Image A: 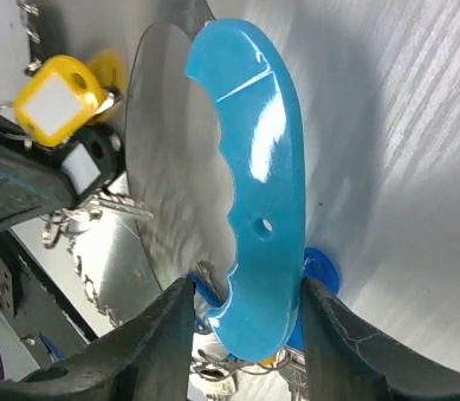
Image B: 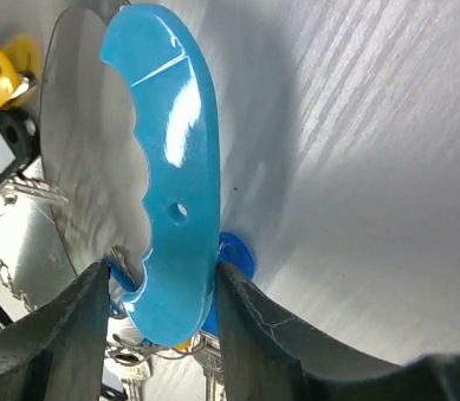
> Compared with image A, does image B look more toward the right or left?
Right
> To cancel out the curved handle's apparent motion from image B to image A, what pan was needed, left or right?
Right
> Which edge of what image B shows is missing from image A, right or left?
Right
